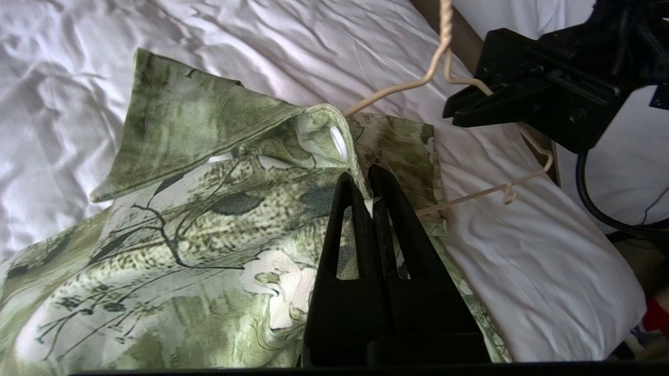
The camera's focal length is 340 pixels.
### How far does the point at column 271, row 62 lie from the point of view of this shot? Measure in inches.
The point at column 271, row 62 sits about 19.1 inches away.

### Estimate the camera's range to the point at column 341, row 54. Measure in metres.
Estimated at 0.531 metres.

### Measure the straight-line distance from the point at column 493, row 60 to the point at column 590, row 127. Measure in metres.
Roughly 0.087 metres.

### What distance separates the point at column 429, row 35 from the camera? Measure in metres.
0.621 metres or so.

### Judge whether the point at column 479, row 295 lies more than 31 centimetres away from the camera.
Yes.

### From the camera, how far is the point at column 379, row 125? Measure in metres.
Maybe 0.472 metres.

